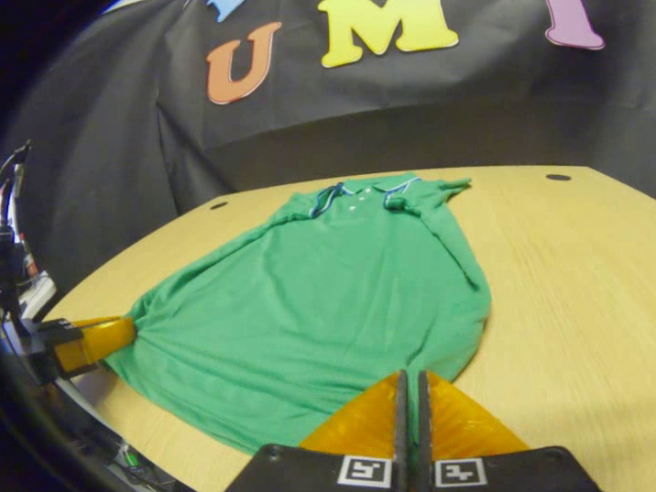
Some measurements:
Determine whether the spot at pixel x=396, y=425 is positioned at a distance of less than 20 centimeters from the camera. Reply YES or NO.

YES.

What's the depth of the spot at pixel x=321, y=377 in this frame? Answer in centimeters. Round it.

I'd say 18 centimeters.

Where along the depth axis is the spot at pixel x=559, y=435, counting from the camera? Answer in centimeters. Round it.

I'd estimate 8 centimeters.

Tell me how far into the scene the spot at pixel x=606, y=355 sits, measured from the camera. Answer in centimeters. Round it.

I'd say 11 centimeters.

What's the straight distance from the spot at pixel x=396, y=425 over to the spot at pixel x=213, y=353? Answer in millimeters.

It comes to 185 millimeters.

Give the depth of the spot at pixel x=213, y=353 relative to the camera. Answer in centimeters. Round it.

I'd say 22 centimeters.

